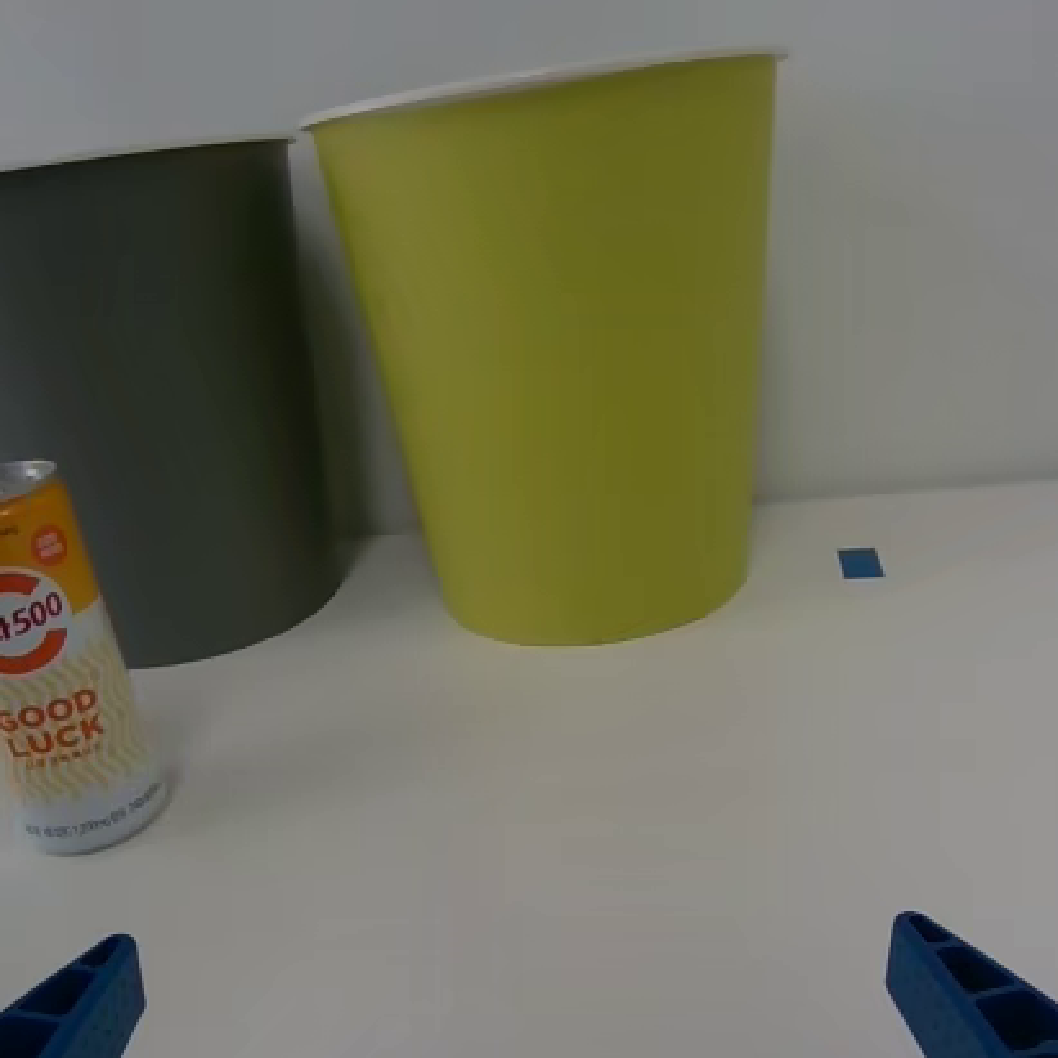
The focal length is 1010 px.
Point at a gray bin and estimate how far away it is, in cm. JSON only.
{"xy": [160, 341], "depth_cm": 43.6}
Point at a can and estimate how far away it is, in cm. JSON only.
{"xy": [11, 575], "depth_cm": 32.0}
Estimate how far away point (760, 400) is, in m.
0.580
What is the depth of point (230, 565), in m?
0.494
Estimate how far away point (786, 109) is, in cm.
50.7
